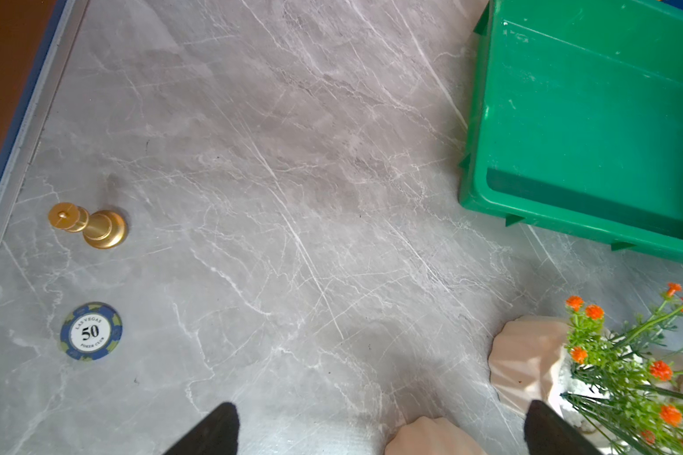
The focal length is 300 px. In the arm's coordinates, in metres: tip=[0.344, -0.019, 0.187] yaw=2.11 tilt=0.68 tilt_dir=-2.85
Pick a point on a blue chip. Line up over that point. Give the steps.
Blue chip: pixel (91, 331)
Going straight down, the gripper lands at: (346, 349)
Gap right in the image ≈ -0.197 m
Gap up in the image ≈ 0.017 m
Image right, in the arm's axes = (cos(yaw), sin(yaw)) = (cos(2.11), sin(2.11)) = (-0.513, 0.858)
Image up, in the arm's axes = (-sin(yaw), cos(yaw)) = (-0.858, -0.513)
Move = gap right × image right + gap up × image up = -0.197 × (-0.513, 0.858) + 0.017 × (-0.858, -0.513) = (0.086, -0.178) m
Goal = tip + move = (0.344, -0.019) + (0.086, -0.178) = (0.430, -0.197) m
Distance to move = √(0.086² + (-0.178)²) = 0.198 m
Lined up before the move (within 0.02 m)? 0.198 ≥ 0.02, so no
